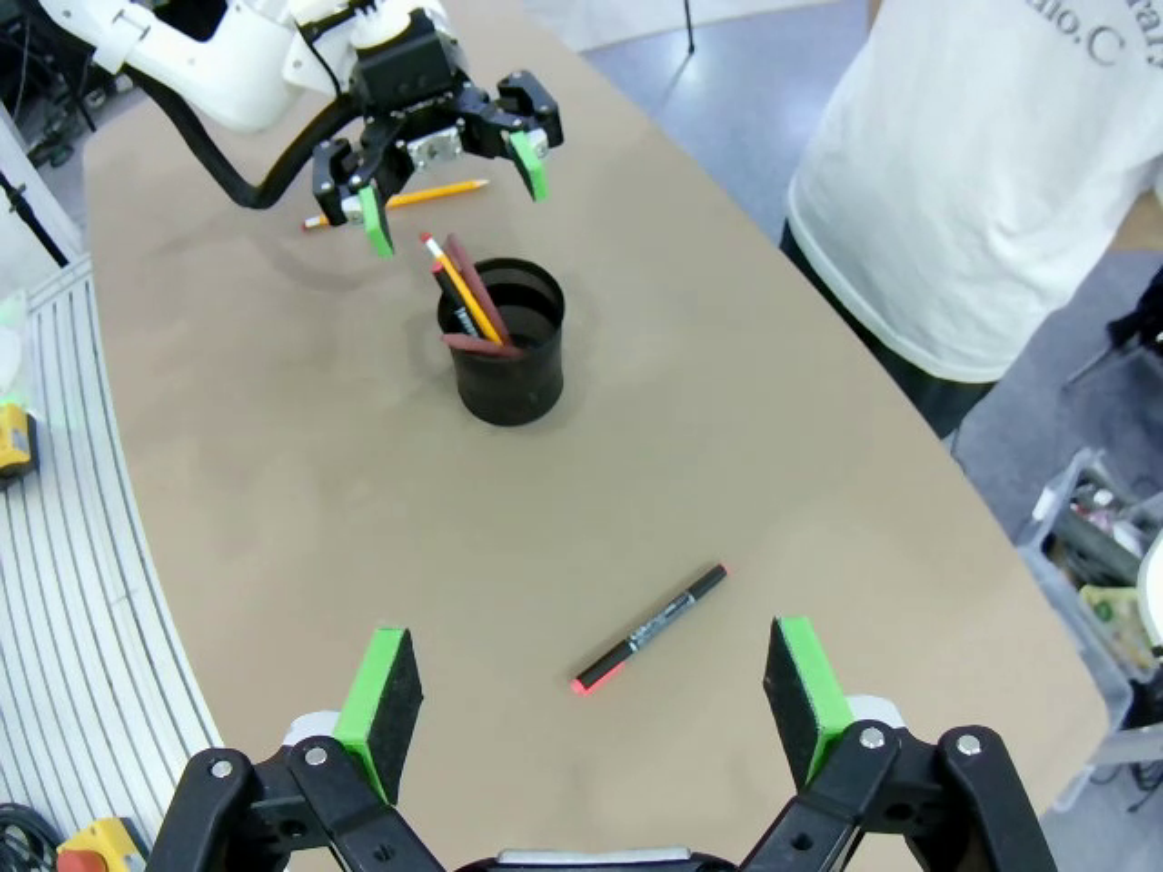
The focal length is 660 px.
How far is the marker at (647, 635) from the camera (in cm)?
45.3
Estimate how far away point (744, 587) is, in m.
0.450
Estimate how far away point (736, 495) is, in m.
0.477
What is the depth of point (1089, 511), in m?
1.215
